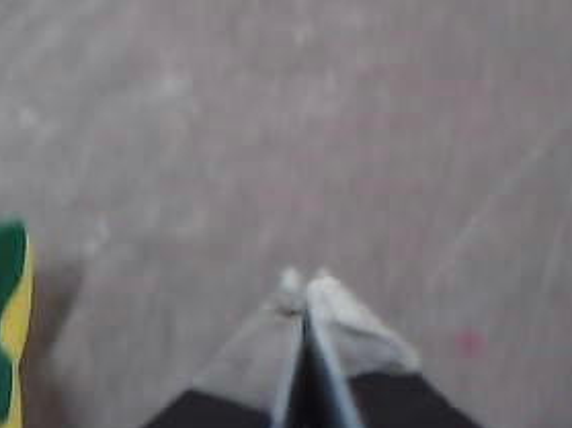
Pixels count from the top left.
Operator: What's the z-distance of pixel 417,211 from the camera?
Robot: Its depth is about 38 centimetres.
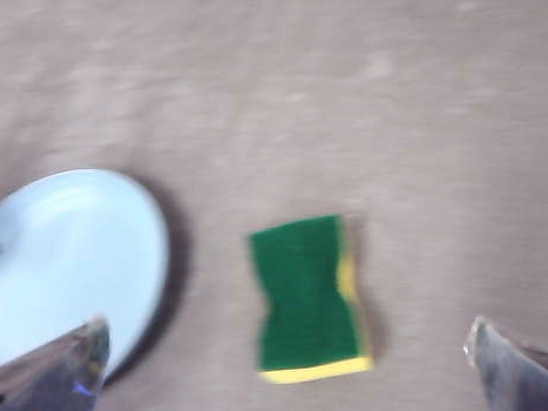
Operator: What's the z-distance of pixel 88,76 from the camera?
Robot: Its depth is about 57 centimetres.
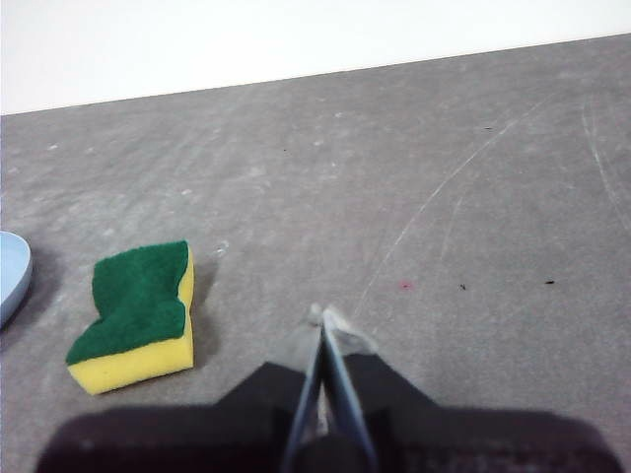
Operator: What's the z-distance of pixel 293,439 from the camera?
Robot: Its depth is about 8 centimetres.
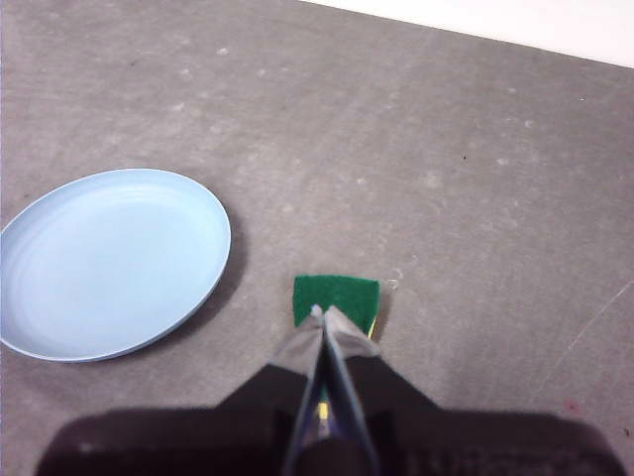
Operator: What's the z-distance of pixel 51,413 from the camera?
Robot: Its depth is about 32 centimetres.
